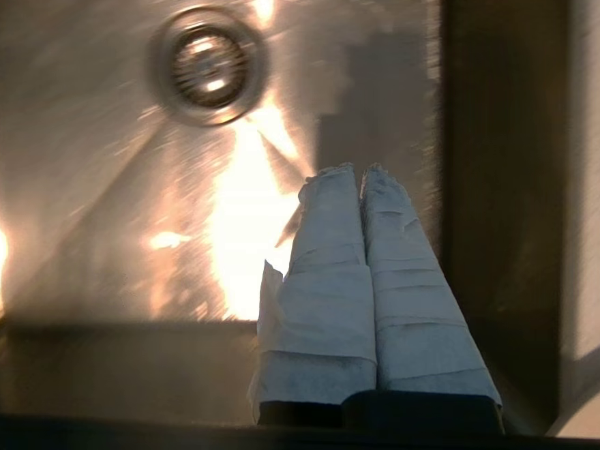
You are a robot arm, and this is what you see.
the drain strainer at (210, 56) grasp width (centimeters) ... 11
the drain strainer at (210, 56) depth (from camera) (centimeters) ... 46
